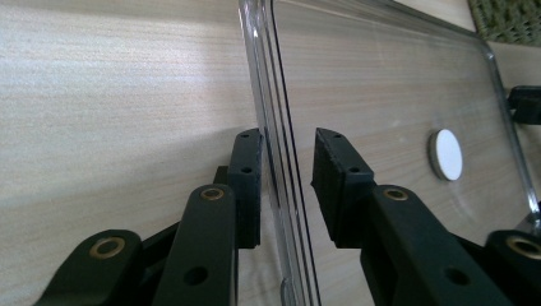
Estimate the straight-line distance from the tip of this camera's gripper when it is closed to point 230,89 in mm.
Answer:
43

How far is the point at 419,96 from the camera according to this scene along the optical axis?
0.201m

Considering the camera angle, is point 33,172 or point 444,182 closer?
point 33,172

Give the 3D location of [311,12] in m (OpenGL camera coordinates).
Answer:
(0.025, 0.083, -0.162)

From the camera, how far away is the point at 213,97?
0.363ft

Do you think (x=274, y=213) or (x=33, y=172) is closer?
(x=33, y=172)

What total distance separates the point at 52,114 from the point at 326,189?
0.280 ft

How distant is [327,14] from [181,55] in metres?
0.105

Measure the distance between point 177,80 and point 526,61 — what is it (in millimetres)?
452

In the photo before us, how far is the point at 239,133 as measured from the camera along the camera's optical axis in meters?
0.109

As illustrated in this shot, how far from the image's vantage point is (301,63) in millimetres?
147

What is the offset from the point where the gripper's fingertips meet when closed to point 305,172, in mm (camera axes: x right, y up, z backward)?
(6, -3, -16)

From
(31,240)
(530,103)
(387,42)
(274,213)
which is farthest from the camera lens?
(530,103)

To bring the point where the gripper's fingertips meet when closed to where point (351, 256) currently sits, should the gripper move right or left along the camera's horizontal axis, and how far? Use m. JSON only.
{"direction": "right", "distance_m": 0.029}

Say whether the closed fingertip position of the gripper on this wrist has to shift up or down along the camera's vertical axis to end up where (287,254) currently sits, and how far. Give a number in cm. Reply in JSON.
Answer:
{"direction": "down", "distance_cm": 3.2}

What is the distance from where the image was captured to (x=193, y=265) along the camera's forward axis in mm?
53

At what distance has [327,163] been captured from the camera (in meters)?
0.090

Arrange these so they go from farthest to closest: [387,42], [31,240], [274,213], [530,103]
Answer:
[530,103] > [387,42] > [274,213] > [31,240]

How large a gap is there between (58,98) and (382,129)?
0.164 m

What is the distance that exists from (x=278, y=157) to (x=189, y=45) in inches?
2.22

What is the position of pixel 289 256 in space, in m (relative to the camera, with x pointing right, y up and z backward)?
(0.007, -0.039, -0.103)

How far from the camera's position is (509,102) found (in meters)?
0.283

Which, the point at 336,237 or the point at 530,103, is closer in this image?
the point at 336,237

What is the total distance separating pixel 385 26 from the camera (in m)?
0.196

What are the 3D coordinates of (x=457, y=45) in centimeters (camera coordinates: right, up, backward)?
(17.1, 9.8, -24.9)

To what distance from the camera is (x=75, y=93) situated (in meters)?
0.084

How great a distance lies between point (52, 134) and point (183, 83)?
4.4 centimetres
